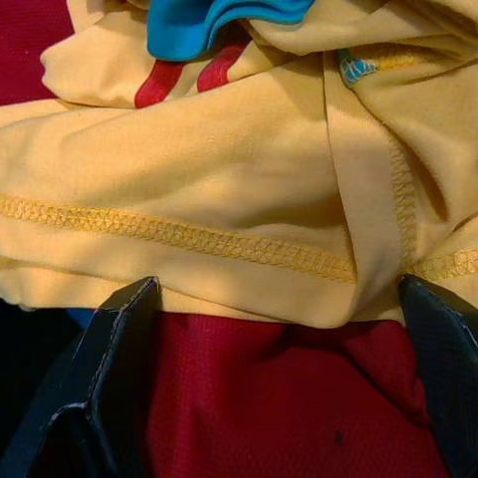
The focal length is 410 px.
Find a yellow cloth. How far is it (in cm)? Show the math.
Pixel: (278, 193)
Edge pixels: (245, 49), (245, 318)
Apparent span = 318 − 49 = 269 px
True span ≈ 6.8 cm
Depth = focal length × true span / apparent span = 410 × 6.8 / 269 = 10.4 cm
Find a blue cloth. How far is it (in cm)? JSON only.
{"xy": [183, 27], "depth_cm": 10.5}
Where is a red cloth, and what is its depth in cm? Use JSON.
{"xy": [254, 400], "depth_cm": 9.8}
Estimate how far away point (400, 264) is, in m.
0.100
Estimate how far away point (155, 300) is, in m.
0.109
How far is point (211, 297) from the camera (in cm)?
10.6
